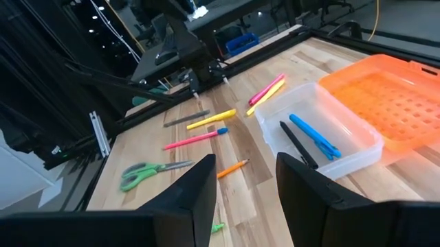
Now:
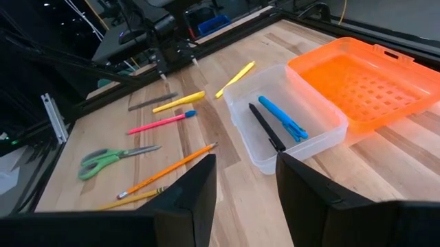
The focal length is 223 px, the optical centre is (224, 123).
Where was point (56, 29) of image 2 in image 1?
[99, 53]
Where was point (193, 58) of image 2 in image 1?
[224, 77]
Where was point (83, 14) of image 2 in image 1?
[121, 37]
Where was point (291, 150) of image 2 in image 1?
[324, 169]
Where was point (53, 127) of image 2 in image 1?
[98, 142]
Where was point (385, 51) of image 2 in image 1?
[422, 68]
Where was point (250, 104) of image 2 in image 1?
[281, 122]
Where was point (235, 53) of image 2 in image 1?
[264, 71]
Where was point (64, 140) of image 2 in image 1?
[106, 154]
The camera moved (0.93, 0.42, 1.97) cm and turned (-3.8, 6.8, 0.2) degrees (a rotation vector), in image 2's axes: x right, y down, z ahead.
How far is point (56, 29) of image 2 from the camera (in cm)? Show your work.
In image 1: (99, 53)
Lens distortion: small
Corrected for the turn = (99, 53) rotated by (3.8, -6.8, -0.2) degrees = (57, 30)
Disparity in x = 57 - 56 = 1 px, too small to triangulate
Depth ≈ 252.5 cm
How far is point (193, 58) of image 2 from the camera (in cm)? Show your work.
In image 1: (224, 77)
Lens distortion: small
Corrected for the turn = (224, 77) rotated by (3.8, -6.8, -0.2) degrees = (197, 61)
Disparity in x = 197 - 193 = 4 px, too small to triangulate
Depth ≈ 67.5 cm
